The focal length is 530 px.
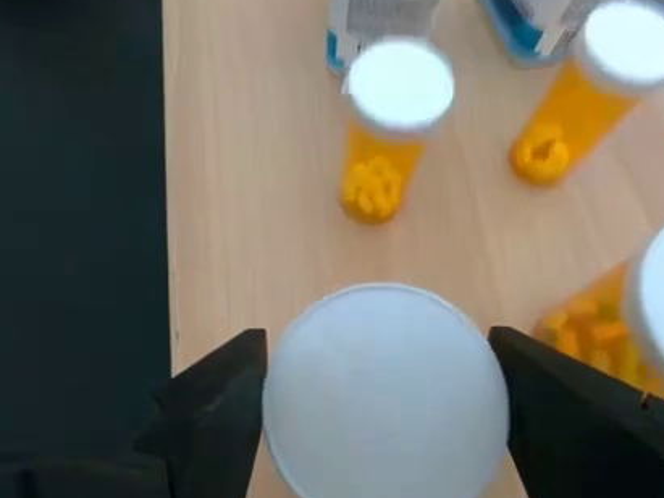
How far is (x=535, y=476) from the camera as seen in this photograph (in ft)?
0.282

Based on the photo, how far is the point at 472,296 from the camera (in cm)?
17.4

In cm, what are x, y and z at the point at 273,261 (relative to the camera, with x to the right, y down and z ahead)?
(-2.0, 0.4, 17.4)

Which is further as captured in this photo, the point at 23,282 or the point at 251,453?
the point at 23,282

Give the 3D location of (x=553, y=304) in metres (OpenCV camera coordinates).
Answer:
(0.074, 0.019, 0.175)

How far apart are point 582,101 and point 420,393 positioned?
0.342 ft

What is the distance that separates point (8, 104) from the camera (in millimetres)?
356

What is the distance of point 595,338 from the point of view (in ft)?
0.443

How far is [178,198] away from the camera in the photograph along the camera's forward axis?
0.589ft

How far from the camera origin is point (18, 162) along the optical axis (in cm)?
34.1

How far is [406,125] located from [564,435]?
0.077 metres

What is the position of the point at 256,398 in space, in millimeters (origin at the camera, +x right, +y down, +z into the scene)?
(-13, 26, 91)

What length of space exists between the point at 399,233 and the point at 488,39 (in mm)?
92

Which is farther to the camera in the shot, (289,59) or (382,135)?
(289,59)

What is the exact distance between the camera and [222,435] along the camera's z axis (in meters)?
0.074

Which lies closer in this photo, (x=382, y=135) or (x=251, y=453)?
(x=251, y=453)

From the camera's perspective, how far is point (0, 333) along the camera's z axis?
303 mm

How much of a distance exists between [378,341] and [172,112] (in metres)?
0.133

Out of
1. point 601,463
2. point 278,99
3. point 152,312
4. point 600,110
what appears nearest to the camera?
point 601,463

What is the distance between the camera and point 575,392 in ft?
0.244

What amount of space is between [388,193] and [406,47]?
4.8cm

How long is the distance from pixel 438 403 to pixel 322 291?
8.1cm

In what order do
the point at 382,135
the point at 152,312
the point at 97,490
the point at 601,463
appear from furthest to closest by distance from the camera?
the point at 152,312 → the point at 382,135 → the point at 601,463 → the point at 97,490
